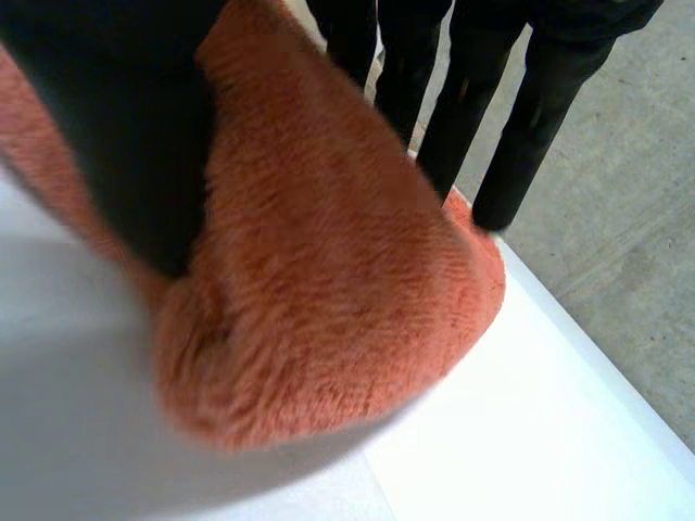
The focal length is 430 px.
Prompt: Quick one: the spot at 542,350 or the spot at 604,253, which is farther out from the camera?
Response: The spot at 604,253

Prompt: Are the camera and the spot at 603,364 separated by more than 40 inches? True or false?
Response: False

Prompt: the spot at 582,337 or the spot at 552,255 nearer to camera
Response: The spot at 582,337

